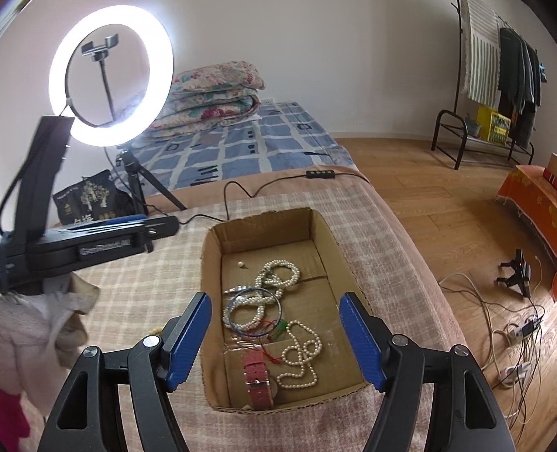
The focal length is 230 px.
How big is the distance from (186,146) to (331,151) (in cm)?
58.6

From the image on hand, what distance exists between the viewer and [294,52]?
1.161 meters

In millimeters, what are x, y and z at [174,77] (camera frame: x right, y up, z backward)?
(-487, 714, -834)

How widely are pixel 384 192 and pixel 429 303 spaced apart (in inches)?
35.15

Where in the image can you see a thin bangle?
(256, 314)

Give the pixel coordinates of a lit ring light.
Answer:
(110,74)

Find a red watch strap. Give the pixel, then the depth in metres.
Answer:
(258,378), 0.167 metres

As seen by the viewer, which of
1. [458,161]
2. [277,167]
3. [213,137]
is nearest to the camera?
[277,167]

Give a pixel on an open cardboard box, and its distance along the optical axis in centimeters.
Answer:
(265,227), 35.1 centimeters

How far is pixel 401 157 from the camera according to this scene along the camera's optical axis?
1325 mm

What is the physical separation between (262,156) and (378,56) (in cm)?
134.4

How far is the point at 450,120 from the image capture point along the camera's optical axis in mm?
1309

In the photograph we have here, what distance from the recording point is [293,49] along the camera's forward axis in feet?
3.768

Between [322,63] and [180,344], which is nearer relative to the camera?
[180,344]

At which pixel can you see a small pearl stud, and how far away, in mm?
(242,265), 342 mm

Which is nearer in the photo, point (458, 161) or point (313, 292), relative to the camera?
point (313, 292)

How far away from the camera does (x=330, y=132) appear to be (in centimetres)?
157.4

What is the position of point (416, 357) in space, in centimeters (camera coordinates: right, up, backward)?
(4.9, -4.5, -5.9)

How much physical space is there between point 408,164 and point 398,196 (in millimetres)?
432

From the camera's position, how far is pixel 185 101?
2.945 feet

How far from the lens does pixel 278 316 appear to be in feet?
0.904

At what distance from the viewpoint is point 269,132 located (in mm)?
862
